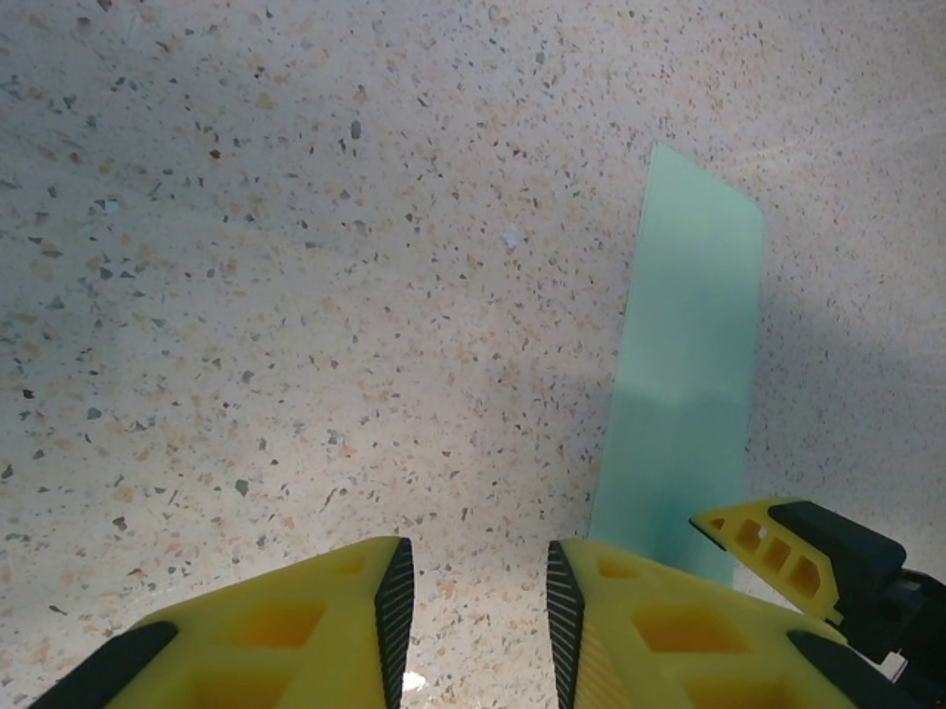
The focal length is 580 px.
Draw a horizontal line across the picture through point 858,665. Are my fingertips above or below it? above
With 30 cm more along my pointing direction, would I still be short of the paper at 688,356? no
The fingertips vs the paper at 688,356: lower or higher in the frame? lower
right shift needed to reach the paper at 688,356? yes
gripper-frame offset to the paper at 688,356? right: 9.5 cm, down: 4.9 cm, forward: 17.0 cm
